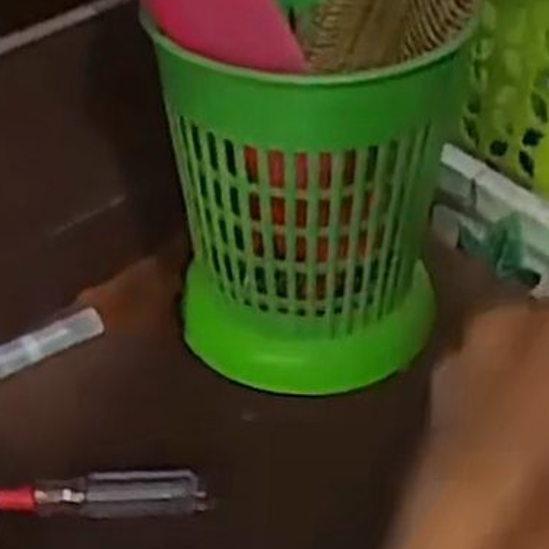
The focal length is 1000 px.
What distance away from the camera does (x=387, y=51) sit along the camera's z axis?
0.375 metres

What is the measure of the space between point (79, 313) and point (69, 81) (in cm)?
10.3

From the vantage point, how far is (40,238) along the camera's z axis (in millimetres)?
456

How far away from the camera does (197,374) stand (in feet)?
1.445

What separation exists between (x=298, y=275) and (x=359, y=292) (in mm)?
30

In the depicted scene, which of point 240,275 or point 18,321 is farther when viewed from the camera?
point 18,321

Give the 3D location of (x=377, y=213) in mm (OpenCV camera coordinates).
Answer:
(39, -22, 392)

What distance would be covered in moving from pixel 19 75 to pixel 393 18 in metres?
0.148

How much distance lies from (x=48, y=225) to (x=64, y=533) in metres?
0.148

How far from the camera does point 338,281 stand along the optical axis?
40.6 centimetres

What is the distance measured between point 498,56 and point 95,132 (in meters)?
0.192

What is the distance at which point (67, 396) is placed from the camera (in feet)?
1.423

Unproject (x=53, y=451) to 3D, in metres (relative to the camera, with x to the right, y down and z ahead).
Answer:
(-0.092, 0.074, 0.409)

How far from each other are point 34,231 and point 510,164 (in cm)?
22.9

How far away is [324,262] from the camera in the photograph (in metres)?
0.400

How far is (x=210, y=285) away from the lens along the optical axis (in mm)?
458

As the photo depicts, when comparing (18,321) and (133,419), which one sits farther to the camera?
(18,321)

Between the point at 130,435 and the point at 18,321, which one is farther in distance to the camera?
the point at 18,321

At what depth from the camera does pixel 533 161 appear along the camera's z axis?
48.8 cm

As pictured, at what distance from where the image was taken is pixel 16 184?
43.6cm

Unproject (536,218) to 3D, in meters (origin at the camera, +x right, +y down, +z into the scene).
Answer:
(0.120, -0.025, 0.470)
